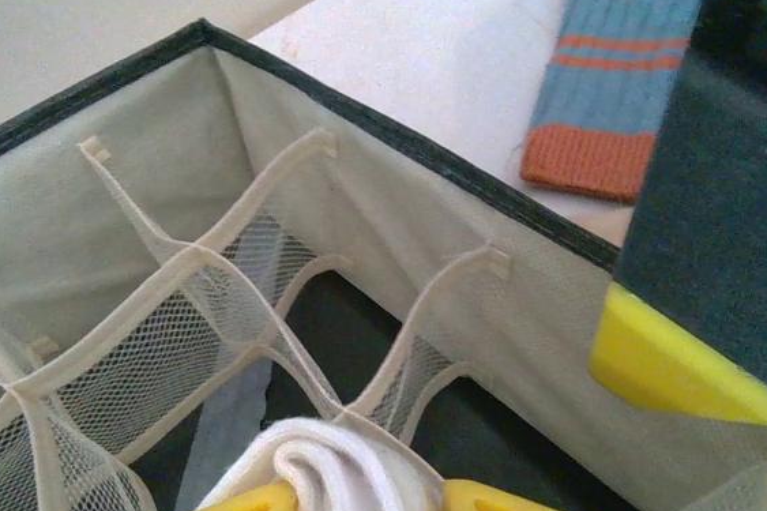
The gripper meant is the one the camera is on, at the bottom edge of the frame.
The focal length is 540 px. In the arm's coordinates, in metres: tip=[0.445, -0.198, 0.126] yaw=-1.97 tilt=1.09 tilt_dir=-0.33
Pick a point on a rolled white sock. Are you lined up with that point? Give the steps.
Rolled white sock: at (352, 466)
Going straight down, the gripper lands at: (373, 509)
Offset right in the picture ≈ -0.002 m
Offset up in the picture ≈ 0.004 m
Picture right, in the arm's axes = (cos(yaw), sin(yaw)) = (cos(-1.97), sin(-1.97)) = (-0.389, -0.921)
Picture up, in the arm's axes = (-sin(yaw), cos(yaw)) = (0.921, -0.389)
Move = offset right × picture right + offset up × picture up = -0.002 × (-0.389, -0.921) + 0.004 × (0.921, -0.389) = (0.004, 0.000) m
New position = tip + move = (0.445, -0.198) + (0.004, 0.000) = (0.449, -0.198) m
Length of the move = √(0.004² + 0.000²) = 0.004 m
Lined up (within 0.02 m)? 0.004 < 0.02, so yes
